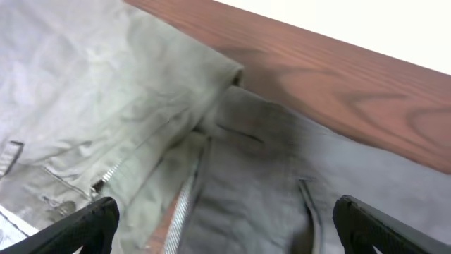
Input: Is 38 centimetres more than the distance from the fingertips to the cloth near x=113, y=83?
Output: yes
